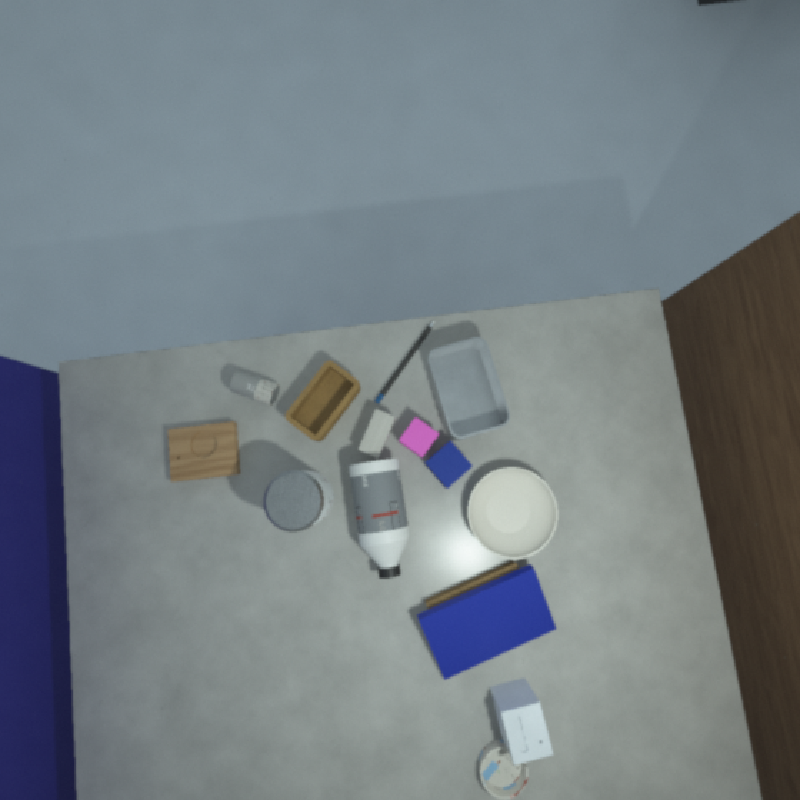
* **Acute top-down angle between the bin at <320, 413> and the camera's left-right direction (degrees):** 54
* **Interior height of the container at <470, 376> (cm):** 5
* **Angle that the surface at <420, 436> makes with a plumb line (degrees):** 90
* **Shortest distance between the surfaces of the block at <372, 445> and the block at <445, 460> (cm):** 6
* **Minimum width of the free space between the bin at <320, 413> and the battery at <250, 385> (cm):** 3
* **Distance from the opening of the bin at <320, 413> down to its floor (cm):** 3
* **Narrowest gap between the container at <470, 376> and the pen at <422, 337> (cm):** 2
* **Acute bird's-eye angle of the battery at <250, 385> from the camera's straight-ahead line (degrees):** 73
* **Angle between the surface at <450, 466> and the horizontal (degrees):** 0
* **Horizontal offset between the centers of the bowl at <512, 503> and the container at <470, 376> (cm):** 18
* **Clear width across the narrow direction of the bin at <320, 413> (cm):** 4
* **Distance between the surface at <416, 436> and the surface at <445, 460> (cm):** 5
